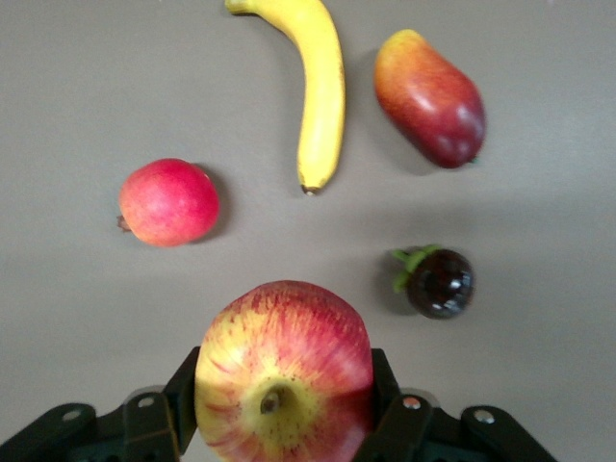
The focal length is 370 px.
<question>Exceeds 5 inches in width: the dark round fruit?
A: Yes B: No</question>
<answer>B</answer>
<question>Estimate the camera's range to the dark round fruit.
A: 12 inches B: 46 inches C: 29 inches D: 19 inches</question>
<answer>A</answer>
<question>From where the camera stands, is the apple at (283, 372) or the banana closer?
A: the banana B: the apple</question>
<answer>B</answer>
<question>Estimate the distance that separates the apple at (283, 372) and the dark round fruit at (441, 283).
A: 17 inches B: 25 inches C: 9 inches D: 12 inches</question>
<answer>C</answer>
